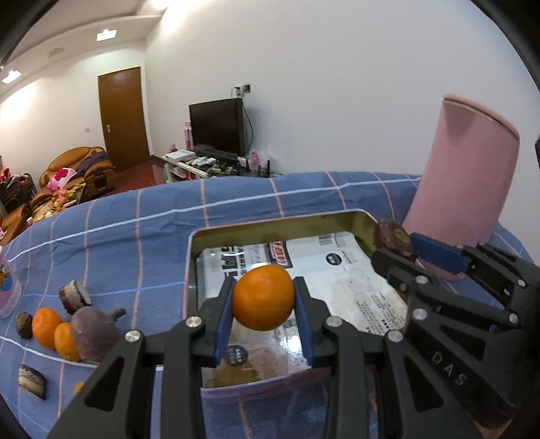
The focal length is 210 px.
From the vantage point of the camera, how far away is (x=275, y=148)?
54.03 inches

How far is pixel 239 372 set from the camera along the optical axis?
5.03 inches

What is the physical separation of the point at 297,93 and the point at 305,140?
310 mm

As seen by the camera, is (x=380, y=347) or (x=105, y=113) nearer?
(x=380, y=347)

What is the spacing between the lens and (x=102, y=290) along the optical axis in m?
0.181

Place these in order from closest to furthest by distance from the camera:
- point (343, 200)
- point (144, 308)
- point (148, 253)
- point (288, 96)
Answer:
point (144, 308)
point (148, 253)
point (343, 200)
point (288, 96)

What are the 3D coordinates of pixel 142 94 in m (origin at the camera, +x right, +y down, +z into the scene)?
(-2.407, -2.720, 2.911)

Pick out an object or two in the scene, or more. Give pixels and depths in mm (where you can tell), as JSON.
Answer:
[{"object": "brownish fruit", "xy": [95, 331]}, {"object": "open pink tin", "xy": [236, 233], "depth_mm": 213}, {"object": "tall pink cylinder", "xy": [462, 206]}, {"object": "blue checked cloth", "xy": [135, 243], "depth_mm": 218}]

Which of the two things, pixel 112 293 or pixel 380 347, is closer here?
pixel 380 347

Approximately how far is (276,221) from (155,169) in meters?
3.757

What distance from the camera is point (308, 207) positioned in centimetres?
25.6

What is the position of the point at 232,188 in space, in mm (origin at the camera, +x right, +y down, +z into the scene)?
(-40, -54, 255)

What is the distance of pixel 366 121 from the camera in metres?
0.842

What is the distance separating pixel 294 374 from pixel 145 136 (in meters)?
4.596

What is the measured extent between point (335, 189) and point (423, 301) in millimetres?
219

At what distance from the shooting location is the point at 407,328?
0.063 m

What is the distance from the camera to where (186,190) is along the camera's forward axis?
249 millimetres

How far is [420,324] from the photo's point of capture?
0.057m
